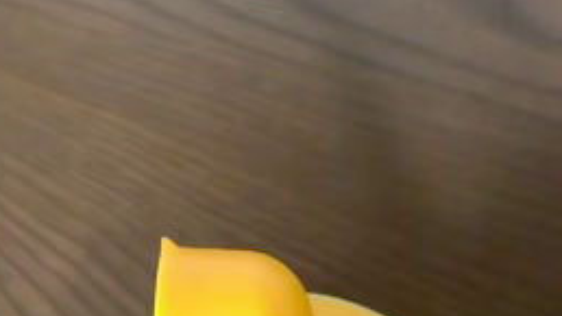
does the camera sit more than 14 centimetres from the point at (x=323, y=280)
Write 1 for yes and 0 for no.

1

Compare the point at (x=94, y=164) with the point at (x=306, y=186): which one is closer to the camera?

point at (x=306, y=186)

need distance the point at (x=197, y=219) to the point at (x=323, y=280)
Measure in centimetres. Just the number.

7.2

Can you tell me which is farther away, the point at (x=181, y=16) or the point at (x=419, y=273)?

point at (x=181, y=16)

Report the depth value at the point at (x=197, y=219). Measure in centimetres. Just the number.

32.4

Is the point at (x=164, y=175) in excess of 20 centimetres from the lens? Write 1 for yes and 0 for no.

1

